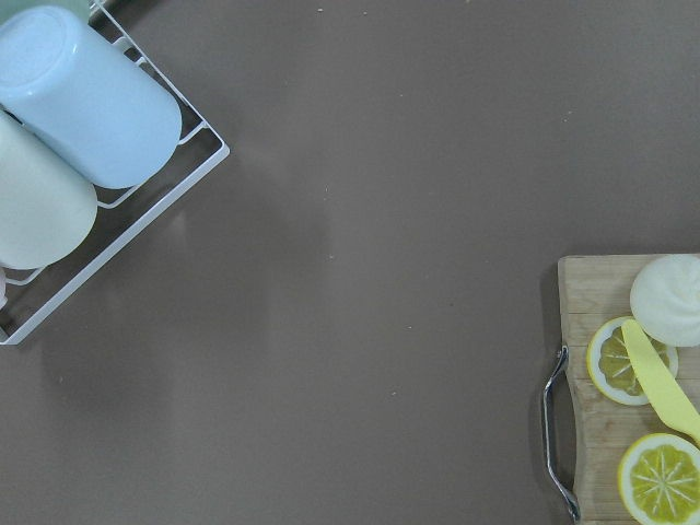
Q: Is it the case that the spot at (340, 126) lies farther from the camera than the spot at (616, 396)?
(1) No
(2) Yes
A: (2)
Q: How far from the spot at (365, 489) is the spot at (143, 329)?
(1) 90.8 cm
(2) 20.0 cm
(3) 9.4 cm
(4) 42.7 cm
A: (2)
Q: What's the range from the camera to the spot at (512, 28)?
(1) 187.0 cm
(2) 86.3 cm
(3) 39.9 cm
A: (3)
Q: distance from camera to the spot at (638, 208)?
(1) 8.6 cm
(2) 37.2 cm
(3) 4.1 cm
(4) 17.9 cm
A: (2)
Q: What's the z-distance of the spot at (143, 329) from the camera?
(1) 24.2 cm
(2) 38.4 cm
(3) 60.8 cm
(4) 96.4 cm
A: (2)
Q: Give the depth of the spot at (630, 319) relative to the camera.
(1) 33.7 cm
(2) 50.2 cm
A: (1)
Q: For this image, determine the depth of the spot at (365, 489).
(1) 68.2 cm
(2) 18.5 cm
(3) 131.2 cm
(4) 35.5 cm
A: (4)
